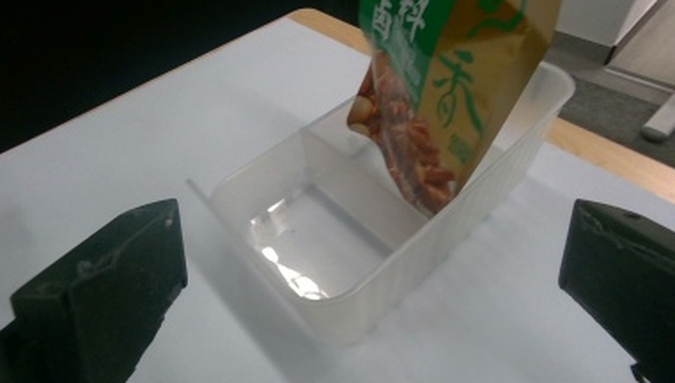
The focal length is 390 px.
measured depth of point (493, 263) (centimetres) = 27.3
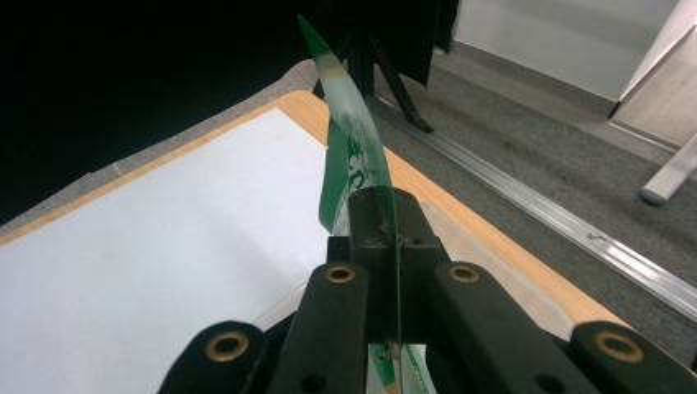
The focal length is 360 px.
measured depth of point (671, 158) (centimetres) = 116.8
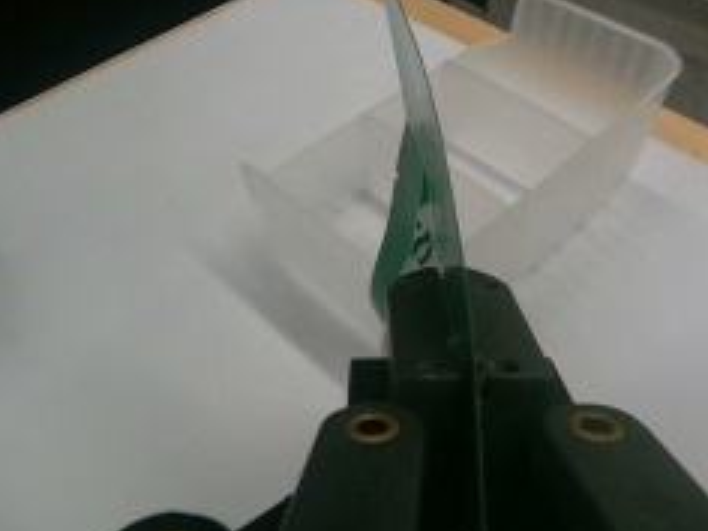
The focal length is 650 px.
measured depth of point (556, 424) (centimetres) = 7.0
